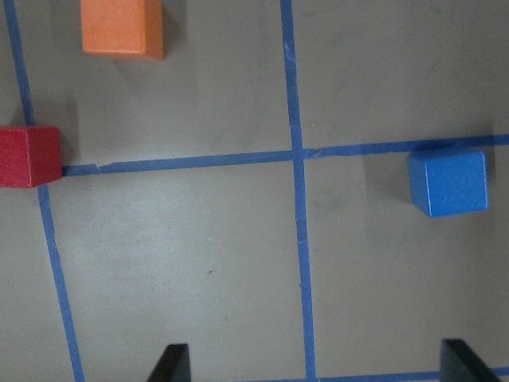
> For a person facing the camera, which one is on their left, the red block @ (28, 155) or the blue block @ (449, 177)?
the blue block
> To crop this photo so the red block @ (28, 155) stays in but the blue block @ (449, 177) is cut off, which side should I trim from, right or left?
right
